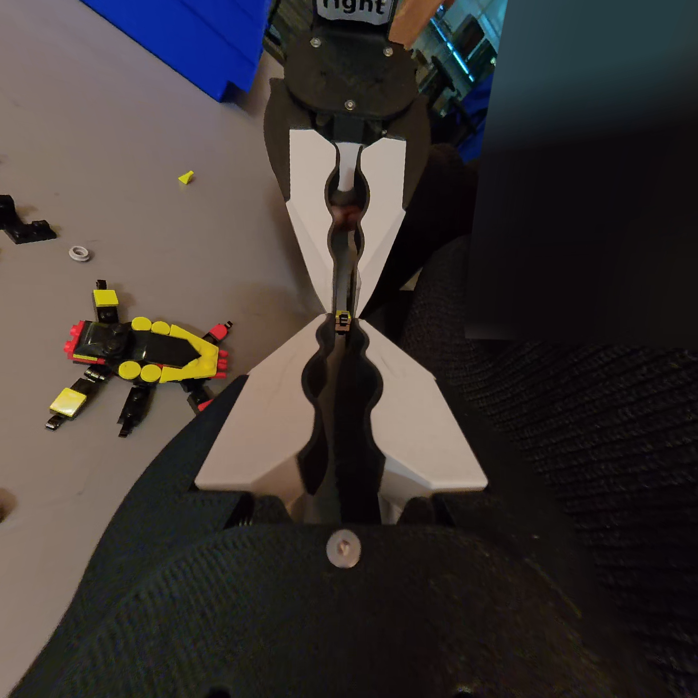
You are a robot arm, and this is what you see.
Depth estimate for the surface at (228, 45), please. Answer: As far as I can tell, the surface at (228, 45) is 253 mm from the camera.
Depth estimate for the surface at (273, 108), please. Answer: As far as I can tell, the surface at (273, 108) is 157 mm from the camera.
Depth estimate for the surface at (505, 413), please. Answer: As far as I can tell, the surface at (505, 413) is 157 mm from the camera.
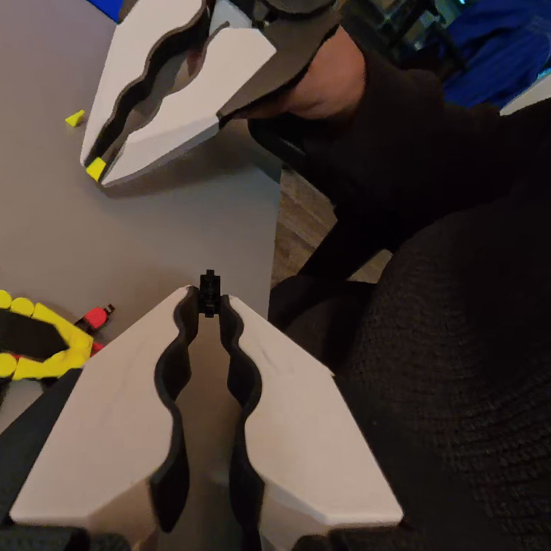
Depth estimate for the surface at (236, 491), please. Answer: As far as I can tell, the surface at (236, 491) is 167 mm from the camera.
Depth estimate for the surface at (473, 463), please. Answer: As far as I can tell, the surface at (473, 463) is 158 mm from the camera.
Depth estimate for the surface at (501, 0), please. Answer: As far as I can tell, the surface at (501, 0) is 1941 mm from the camera.
